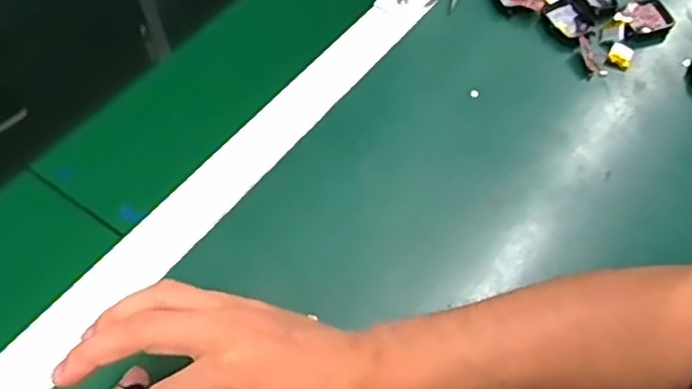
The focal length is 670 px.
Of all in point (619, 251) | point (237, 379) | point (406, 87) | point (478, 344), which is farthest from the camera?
point (406, 87)

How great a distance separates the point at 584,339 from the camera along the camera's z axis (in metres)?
0.358

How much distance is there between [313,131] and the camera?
51.4cm

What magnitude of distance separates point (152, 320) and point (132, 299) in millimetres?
23

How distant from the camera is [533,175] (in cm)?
49.8

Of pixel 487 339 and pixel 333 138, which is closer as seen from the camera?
pixel 487 339

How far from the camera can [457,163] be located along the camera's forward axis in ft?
1.650

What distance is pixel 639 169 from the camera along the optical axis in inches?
19.37

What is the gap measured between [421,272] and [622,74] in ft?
0.817

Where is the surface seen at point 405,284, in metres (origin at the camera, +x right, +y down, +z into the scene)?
(0.040, 0.060, 0.448)

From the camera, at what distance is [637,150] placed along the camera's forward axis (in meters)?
0.505

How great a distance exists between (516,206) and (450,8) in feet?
0.621

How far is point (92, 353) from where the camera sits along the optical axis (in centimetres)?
33.6

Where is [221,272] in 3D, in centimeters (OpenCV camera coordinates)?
(-8.4, 5.3, 46.4)

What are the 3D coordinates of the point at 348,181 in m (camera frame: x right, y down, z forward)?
(0.002, -0.010, 0.489)

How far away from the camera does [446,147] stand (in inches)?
20.04

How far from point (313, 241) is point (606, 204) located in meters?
0.217

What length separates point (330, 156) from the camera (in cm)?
50.3

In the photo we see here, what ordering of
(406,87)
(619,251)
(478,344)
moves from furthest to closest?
1. (406,87)
2. (619,251)
3. (478,344)

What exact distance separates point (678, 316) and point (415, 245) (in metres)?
0.172

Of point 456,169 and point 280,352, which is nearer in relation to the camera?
point 280,352

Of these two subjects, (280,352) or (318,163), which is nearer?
(280,352)

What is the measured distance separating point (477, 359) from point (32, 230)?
12.43 inches
